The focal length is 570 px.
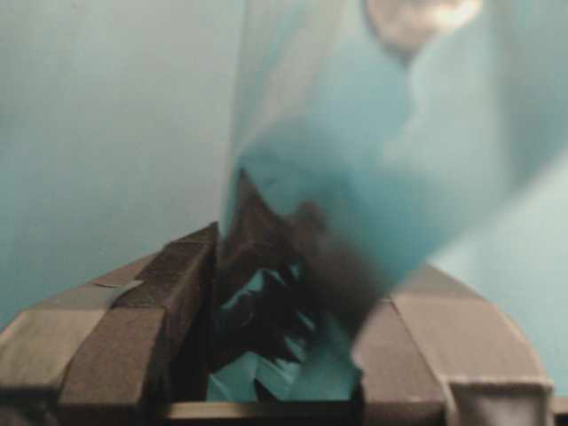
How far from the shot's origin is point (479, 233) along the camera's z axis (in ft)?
0.671

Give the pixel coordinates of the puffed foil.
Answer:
(355, 133)

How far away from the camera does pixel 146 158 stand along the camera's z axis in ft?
0.637

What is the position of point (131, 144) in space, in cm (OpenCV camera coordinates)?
(-4.9, -2.3, 19.6)

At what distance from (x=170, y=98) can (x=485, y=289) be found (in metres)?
0.131

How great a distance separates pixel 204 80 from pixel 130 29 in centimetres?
3.7

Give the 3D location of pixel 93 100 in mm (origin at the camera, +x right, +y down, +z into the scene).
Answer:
(-64, -39, 200)

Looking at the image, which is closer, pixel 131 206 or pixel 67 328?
pixel 67 328

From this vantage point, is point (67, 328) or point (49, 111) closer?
point (67, 328)

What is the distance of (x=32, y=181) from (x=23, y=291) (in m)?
0.037

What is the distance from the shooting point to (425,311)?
0.087m

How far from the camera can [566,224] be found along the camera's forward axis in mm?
216

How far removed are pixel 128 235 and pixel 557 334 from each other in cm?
14.9

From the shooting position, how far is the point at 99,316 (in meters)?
0.086

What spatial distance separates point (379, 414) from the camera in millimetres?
69

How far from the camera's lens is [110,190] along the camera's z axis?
18.7cm

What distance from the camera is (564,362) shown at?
187 mm
